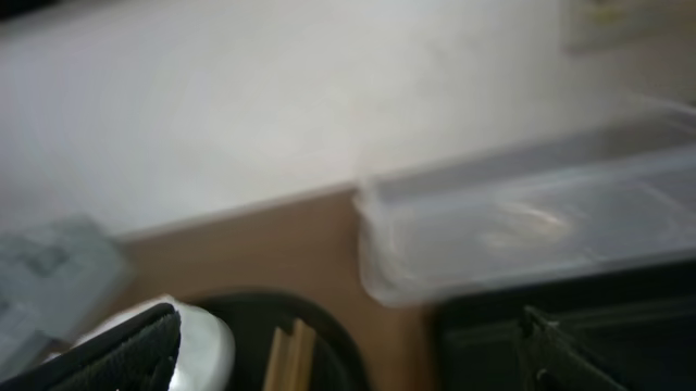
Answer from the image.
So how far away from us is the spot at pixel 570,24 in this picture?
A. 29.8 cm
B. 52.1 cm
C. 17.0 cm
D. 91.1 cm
B
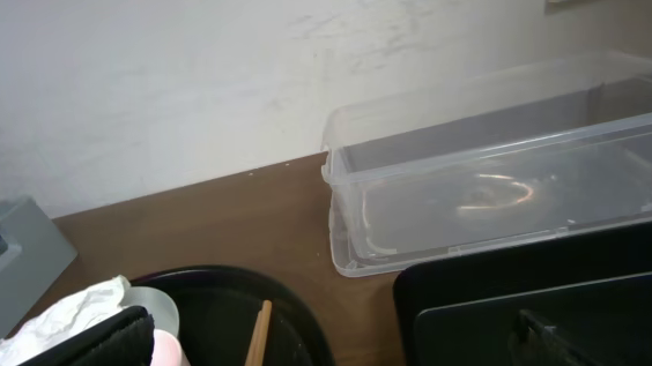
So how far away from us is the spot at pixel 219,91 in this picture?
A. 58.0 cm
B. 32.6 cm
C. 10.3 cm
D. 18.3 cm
A
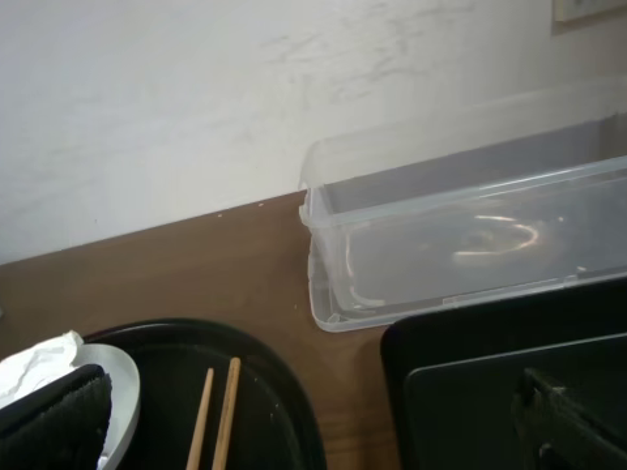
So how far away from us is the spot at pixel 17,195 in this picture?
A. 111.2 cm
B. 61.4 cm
B
